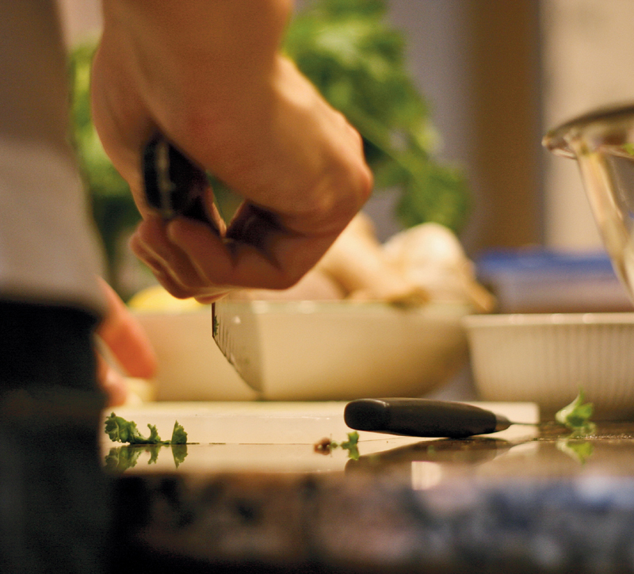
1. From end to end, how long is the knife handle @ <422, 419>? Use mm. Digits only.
100
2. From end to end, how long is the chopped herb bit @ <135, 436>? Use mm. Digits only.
48
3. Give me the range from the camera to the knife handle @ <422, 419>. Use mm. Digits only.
621
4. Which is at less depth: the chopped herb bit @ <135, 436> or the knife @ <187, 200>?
knife
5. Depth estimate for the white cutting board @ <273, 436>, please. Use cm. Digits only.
62.4
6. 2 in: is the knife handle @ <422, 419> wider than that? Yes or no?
no
